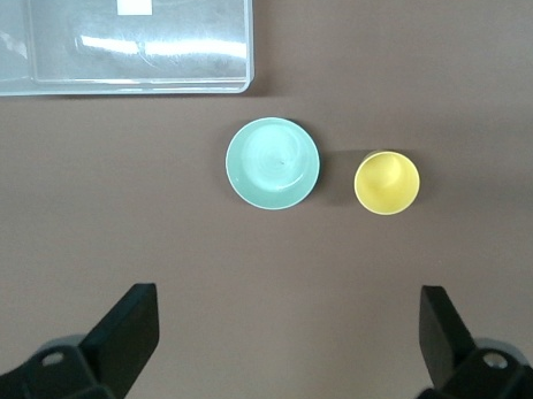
Considering true physical size, which is larger: the yellow cup or the mint-green bowl at 273,162?
A) the yellow cup
B) the mint-green bowl

B)

Which side of the image would the yellow cup move toward on its way to the mint-green bowl at 273,162, the left or the right?
A) left
B) right

A)

